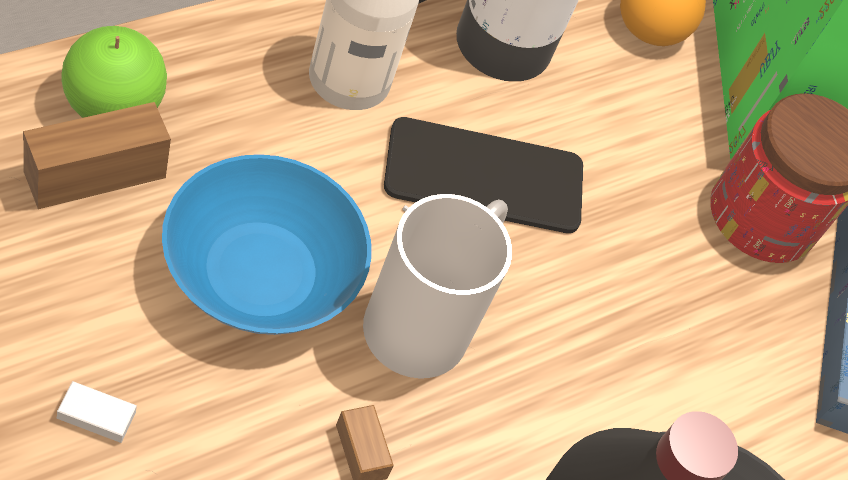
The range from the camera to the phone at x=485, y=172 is 104.6 cm.
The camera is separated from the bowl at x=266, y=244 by 97.9 cm.
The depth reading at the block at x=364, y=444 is 89.7 cm.
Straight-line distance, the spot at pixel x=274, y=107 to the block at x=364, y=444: 27.3 cm.
